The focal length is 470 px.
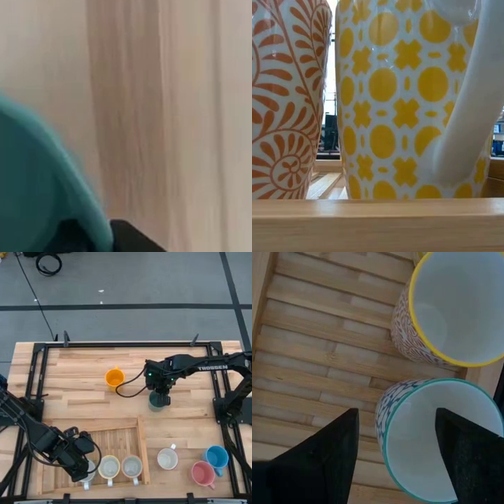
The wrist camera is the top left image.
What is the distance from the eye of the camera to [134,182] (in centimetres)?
19.2

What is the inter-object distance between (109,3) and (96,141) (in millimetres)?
54

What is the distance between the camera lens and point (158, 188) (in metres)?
0.194

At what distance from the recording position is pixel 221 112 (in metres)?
0.195

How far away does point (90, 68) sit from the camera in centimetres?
18.5

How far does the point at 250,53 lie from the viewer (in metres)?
0.195

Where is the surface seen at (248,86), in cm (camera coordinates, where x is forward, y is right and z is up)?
(19.6, 4.8, 1.5)

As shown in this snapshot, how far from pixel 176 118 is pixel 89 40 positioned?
4.7 cm

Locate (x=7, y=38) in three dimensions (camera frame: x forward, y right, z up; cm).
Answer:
(17.9, -4.6, 3.4)

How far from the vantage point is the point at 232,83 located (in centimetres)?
19.5

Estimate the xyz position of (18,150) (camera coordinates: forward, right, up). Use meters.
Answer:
(0.179, -0.043, -0.010)

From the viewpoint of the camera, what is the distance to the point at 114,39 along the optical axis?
7.32 inches

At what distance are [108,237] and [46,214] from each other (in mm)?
96

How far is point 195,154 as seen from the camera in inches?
7.68

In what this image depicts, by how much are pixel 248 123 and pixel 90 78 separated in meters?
0.067

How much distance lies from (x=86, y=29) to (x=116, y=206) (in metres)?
0.072

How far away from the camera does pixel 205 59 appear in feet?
0.632
